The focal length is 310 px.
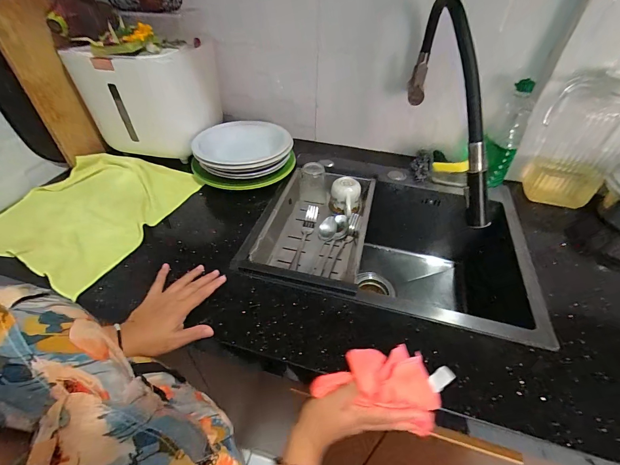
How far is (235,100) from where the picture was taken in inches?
33.49

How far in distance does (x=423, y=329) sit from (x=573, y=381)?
196mm

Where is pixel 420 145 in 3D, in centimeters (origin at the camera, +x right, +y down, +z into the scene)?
(28.3, -22.2, 78.8)

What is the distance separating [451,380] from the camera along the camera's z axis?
402 millimetres

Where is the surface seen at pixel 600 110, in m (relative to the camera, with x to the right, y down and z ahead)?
(0.534, -0.224, 0.564)

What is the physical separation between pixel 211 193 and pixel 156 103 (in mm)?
215

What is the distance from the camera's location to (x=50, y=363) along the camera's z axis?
22.3 centimetres

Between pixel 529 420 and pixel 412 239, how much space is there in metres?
0.480

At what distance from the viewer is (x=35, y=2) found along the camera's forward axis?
55.0cm

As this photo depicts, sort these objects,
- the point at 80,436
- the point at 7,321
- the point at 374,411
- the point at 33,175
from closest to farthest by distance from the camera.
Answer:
the point at 80,436 → the point at 7,321 → the point at 374,411 → the point at 33,175

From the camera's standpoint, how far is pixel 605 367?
42.2 cm

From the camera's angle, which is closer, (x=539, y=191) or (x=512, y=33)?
(x=512, y=33)

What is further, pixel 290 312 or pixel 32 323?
pixel 290 312

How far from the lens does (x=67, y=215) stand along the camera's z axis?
2.011ft

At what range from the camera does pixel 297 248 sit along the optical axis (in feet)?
2.054

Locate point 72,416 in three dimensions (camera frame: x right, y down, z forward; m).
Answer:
(-0.151, 0.117, 0.194)

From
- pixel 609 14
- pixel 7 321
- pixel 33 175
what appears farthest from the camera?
pixel 33 175

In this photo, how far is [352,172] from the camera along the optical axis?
0.738 meters

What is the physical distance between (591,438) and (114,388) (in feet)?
1.658

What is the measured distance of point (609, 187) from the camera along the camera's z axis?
613 millimetres

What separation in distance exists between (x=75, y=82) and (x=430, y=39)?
0.728m

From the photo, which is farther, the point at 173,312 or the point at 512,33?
the point at 512,33

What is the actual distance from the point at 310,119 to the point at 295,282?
48.1 centimetres
